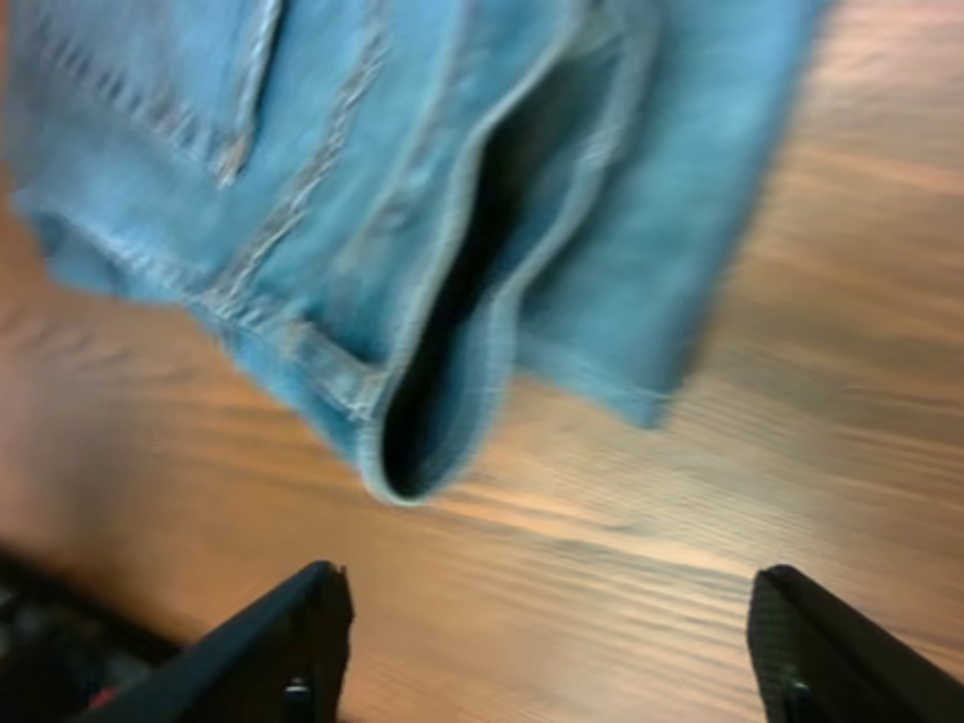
Which side of the fingers is the denim on, and how far over in inches?
left: 1.4 inches
Along the gripper's pointing direction, how far is the fingertip plane from the denim in inches?
4.6 inches
Seen from my wrist camera, is the denim above or below my line, and how far in inches?
up: 1.5 inches
